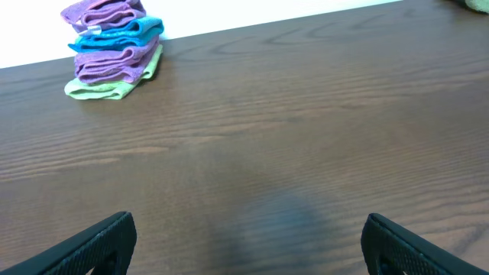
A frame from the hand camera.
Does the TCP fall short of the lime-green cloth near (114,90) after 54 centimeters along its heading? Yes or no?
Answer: No
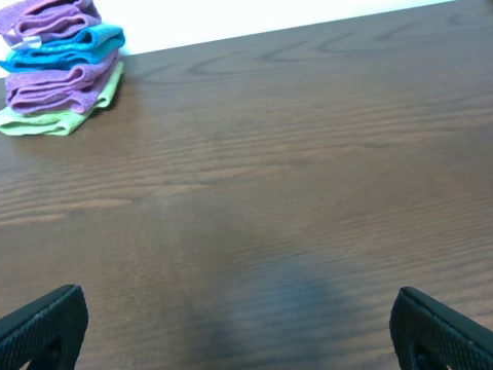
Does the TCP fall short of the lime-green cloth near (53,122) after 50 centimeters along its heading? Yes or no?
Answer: No
